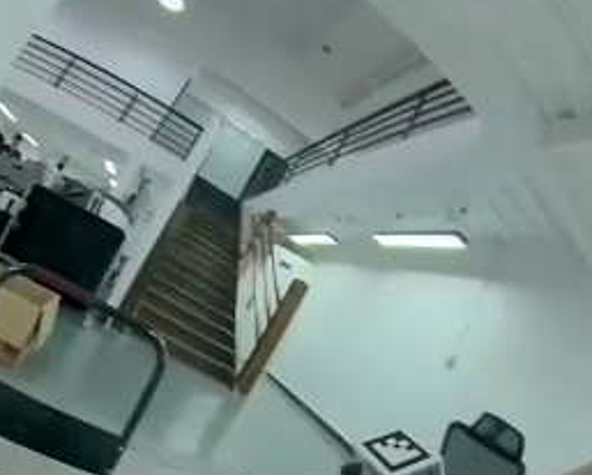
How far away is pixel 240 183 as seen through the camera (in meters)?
8.378

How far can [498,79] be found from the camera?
1891 mm

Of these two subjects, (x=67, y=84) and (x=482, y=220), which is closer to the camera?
(x=482, y=220)

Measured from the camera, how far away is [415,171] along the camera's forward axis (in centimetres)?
305.0

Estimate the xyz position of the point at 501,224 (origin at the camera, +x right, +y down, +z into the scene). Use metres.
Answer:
(1.929, -0.175, 3.264)

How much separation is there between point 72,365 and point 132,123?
606.5cm

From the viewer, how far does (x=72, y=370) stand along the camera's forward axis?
56.07 inches

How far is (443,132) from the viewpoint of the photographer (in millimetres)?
2904

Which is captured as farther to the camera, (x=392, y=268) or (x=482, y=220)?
(x=392, y=268)

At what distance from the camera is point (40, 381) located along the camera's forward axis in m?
1.122

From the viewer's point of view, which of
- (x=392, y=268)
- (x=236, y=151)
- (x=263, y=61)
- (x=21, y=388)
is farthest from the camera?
(x=236, y=151)

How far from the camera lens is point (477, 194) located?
10.079 ft

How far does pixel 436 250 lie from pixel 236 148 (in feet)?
18.810

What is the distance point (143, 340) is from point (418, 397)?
2.633 metres

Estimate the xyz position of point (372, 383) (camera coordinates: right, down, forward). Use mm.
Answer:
(881, 1548, 3627)

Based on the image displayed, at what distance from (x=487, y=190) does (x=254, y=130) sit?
673.3 cm

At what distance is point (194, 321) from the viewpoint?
3.476m

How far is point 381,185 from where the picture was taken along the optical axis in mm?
3556

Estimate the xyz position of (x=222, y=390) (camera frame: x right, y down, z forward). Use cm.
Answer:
(-62.0, 135.4, 283.2)

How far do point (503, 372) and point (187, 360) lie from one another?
2760 millimetres

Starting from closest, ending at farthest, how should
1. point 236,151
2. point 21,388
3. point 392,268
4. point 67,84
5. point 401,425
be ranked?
1. point 21,388
2. point 401,425
3. point 392,268
4. point 67,84
5. point 236,151

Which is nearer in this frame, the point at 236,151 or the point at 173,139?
the point at 173,139

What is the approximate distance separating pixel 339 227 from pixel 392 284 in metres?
1.420
